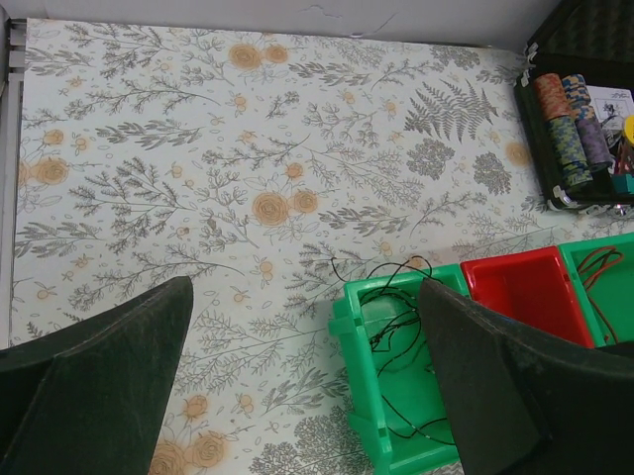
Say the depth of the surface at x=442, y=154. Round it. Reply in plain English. Approximately 50 cm.
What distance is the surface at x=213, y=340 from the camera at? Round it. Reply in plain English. That's 37 cm.
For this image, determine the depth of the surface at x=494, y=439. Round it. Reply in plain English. Approximately 9 cm.
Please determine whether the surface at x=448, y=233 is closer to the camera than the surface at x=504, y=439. no
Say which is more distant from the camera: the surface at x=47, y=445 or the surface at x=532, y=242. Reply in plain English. The surface at x=532, y=242, I'd say.
